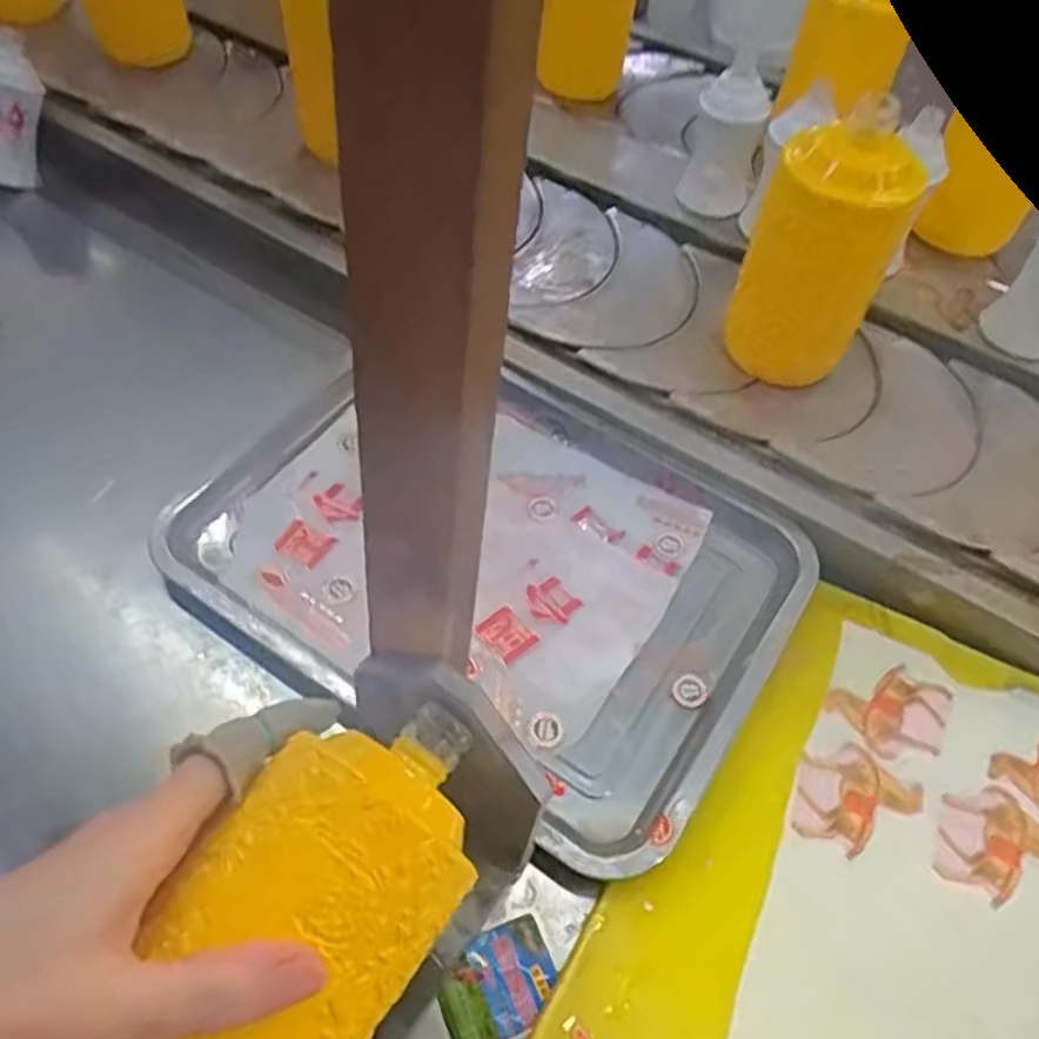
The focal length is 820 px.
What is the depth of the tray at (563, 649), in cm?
49.5
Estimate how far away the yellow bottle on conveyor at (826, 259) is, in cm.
55.0
